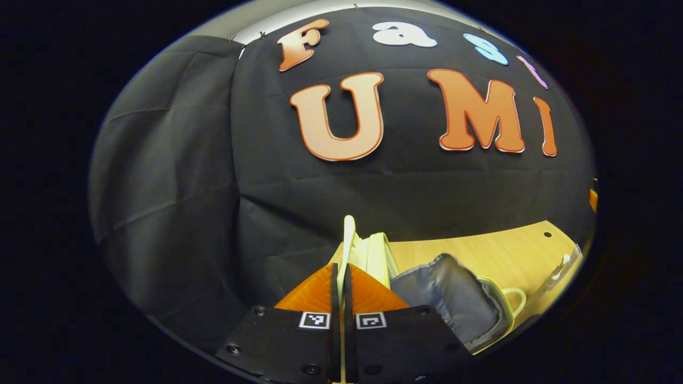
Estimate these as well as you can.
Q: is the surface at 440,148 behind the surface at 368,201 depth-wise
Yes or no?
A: No.
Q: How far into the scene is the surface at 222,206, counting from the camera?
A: From where the picture was taken, the surface at 222,206 is about 586 mm away.
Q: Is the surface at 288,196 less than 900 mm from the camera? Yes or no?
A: Yes.
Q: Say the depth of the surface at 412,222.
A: Relative to the camera, the surface at 412,222 sits at a depth of 586 mm.
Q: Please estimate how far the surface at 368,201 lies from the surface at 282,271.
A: Going straight from the surface at 368,201 to the surface at 282,271 covers 523 mm.
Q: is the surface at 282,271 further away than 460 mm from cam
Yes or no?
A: Yes.
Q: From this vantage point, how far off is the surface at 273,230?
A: The estimated depth of the surface at 273,230 from the camera is 673 mm.
